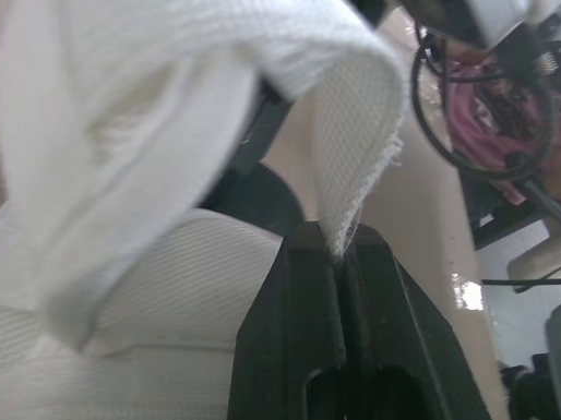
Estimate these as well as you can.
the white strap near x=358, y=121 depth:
66 mm
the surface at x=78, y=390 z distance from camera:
80 mm
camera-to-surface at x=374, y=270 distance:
69 mm
